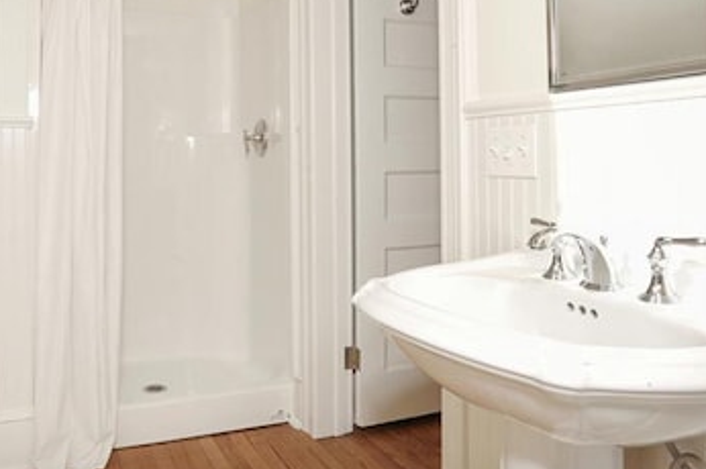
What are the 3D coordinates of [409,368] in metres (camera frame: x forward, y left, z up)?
(2.56, -0.20, -0.51)

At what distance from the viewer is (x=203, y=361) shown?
2.95 meters

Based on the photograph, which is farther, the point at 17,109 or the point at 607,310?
the point at 17,109

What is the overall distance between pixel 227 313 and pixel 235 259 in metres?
0.25

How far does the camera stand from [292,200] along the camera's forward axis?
2.48 m

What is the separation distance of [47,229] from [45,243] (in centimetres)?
5

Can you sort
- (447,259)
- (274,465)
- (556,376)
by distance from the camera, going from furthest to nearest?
(274,465), (447,259), (556,376)

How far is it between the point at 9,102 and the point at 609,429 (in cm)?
193

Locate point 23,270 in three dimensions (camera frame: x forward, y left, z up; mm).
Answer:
(1981, 1092, -118)

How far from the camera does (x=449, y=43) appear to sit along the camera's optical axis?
156 cm

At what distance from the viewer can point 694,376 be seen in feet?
2.53

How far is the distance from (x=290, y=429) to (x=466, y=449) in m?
1.04

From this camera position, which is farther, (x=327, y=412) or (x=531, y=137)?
(x=327, y=412)

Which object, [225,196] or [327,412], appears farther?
[225,196]

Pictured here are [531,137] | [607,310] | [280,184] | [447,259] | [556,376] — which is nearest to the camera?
[556,376]

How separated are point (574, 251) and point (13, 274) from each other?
171 cm

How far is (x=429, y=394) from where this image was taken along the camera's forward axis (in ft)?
8.69

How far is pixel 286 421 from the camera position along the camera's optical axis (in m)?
2.56

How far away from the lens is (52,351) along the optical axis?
2012 mm

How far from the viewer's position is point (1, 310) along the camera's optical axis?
1.97 metres

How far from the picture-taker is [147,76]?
2739 mm

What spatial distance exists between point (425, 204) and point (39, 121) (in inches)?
58.7

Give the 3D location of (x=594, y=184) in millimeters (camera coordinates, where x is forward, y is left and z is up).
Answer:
(1236, -451, 101)
